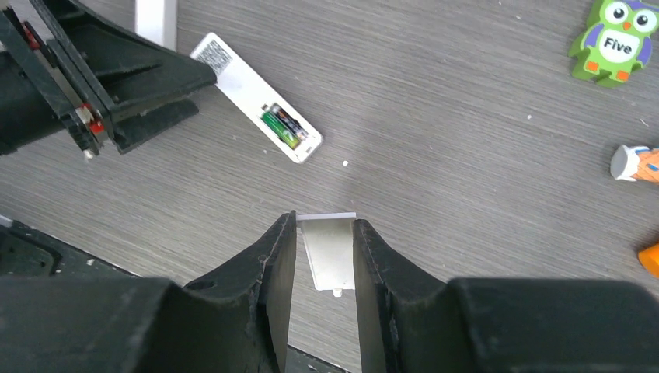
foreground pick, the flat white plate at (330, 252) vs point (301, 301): The flat white plate at (330, 252)
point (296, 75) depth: 0.330 m
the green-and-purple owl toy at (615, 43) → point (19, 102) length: 0.440 m
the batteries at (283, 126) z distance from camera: 0.312 m
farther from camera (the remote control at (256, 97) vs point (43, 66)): The remote control at (256, 97)
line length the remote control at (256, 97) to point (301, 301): 0.203 m
